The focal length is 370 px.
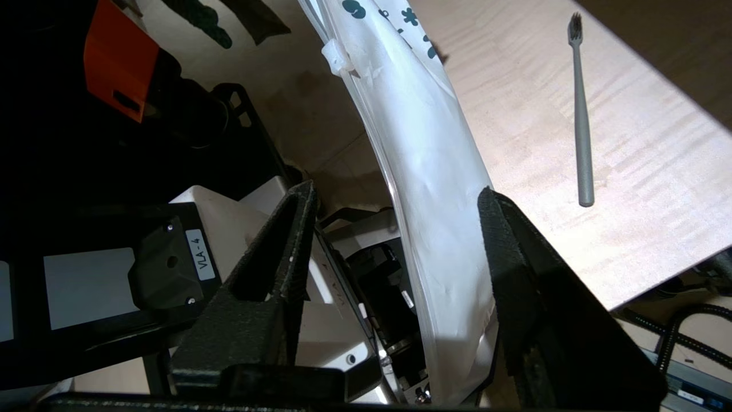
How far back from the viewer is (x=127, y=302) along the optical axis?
0.798 ft

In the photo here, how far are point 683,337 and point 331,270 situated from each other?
86.3 cm

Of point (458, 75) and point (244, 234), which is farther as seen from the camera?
point (458, 75)

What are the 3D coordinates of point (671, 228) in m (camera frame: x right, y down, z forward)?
(0.230, 0.018, 0.278)

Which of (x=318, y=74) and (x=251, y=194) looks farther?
(x=318, y=74)

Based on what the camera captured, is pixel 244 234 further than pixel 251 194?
No

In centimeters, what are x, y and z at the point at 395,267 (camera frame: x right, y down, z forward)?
(6.7, 15.4, 92.1)

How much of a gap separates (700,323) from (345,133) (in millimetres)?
1098

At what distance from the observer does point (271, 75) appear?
5.040 ft

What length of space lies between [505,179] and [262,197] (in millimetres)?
341

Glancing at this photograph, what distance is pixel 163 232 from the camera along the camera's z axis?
10.36 inches

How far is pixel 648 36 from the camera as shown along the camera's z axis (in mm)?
319

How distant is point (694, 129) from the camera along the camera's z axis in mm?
289

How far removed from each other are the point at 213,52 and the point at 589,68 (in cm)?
178.3

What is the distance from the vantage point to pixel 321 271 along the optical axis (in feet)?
1.476

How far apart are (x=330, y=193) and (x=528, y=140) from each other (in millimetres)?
989

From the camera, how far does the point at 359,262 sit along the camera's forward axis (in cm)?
94.6

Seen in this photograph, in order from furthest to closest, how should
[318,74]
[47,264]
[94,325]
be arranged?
[318,74], [47,264], [94,325]

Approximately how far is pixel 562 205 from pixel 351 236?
0.667m

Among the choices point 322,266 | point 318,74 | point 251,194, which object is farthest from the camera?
point 318,74

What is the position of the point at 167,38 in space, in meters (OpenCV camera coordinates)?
(-1.051, -0.870, 1.920)

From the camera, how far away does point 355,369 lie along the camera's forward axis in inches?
17.21

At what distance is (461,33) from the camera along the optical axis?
386 millimetres
